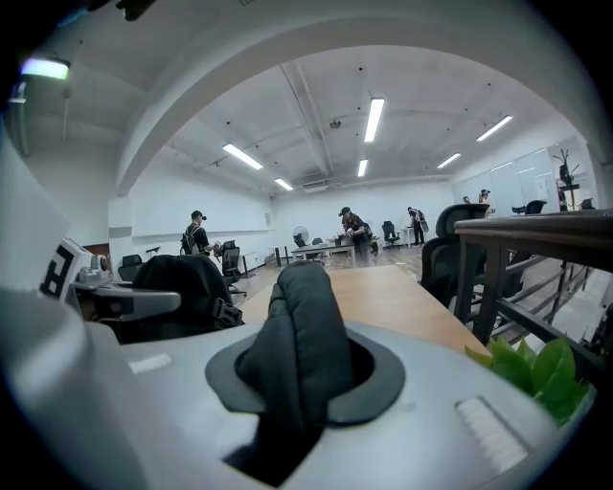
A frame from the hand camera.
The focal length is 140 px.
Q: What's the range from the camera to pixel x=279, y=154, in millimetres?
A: roughly 3778 millimetres
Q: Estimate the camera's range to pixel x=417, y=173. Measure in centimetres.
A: roughly 469.0 centimetres
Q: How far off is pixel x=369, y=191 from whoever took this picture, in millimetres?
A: roughly 5549 millimetres
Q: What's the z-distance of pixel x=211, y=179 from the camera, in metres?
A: roughly 3.291 metres
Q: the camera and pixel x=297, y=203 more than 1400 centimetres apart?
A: no
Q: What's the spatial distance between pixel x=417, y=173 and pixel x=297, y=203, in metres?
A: roughly 5.190 metres
